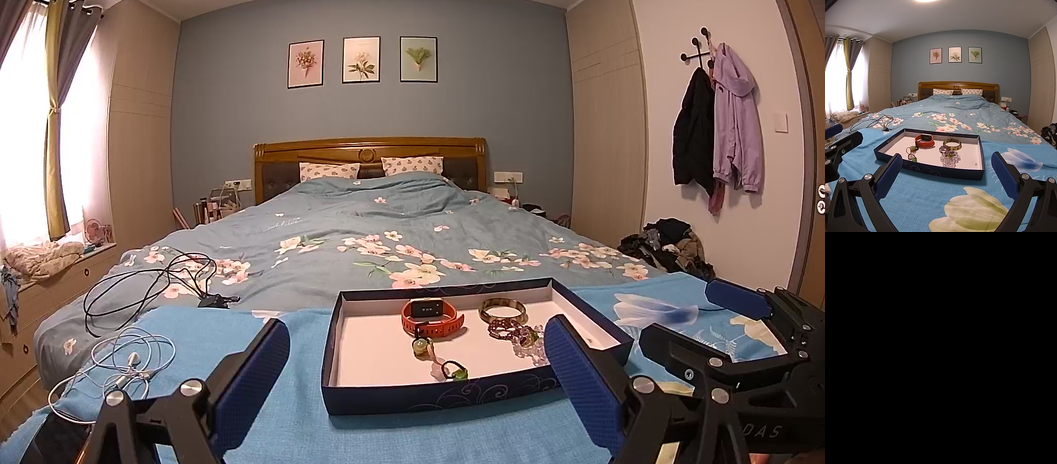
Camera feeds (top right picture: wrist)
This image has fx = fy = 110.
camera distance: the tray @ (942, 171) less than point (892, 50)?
Yes
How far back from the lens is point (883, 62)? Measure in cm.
Around 236.1 cm
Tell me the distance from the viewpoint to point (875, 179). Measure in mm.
Around 60 mm
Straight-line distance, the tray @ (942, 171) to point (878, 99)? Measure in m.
Around 2.785 m
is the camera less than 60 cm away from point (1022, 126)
No
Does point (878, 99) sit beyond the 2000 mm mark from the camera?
Yes
